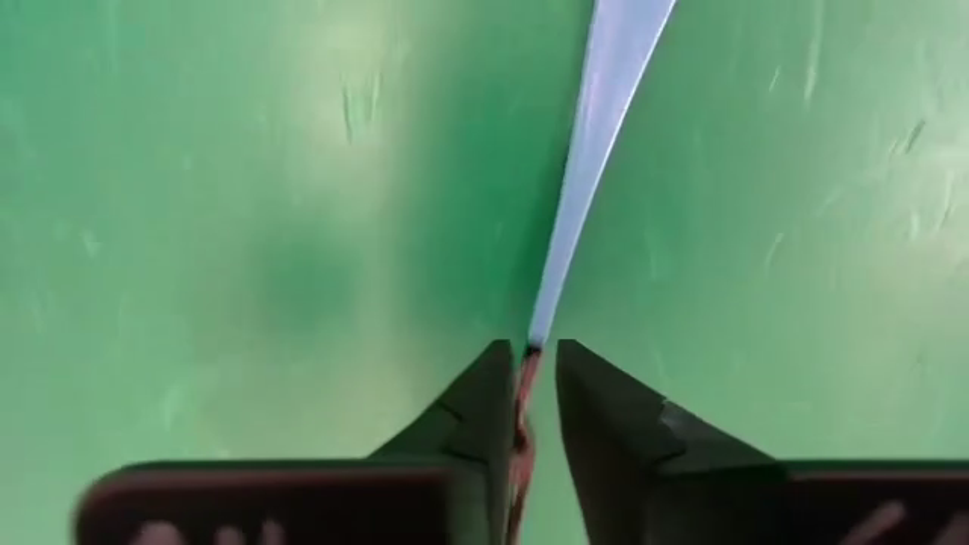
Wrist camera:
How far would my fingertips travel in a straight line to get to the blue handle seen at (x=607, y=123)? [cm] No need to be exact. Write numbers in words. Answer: five centimetres
